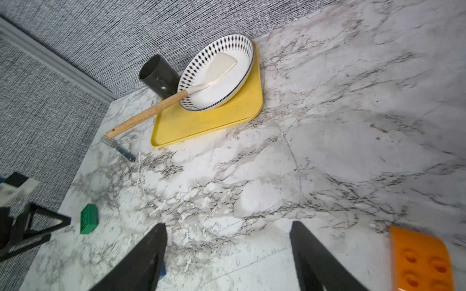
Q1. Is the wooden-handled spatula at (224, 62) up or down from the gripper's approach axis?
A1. Move up.

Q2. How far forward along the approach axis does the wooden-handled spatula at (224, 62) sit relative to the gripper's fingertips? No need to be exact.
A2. 39 cm from the fingertips.

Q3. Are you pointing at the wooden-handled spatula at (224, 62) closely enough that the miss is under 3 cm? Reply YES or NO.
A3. NO

